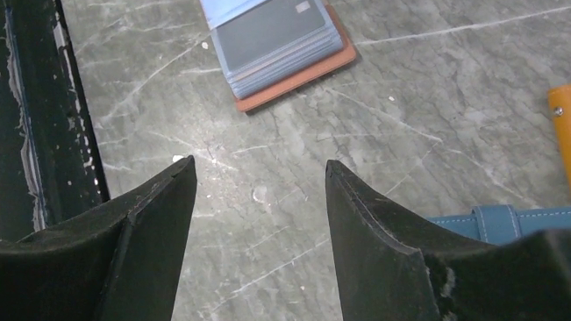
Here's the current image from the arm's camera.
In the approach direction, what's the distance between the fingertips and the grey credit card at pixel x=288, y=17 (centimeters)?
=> 18.2 cm
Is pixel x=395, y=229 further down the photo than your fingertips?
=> yep
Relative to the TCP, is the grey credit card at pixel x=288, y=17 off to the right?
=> yep
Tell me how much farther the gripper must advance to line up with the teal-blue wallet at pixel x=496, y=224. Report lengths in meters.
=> 0.016 m
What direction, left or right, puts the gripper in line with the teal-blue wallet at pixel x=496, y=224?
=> right
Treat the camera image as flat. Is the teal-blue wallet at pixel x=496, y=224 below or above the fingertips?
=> below
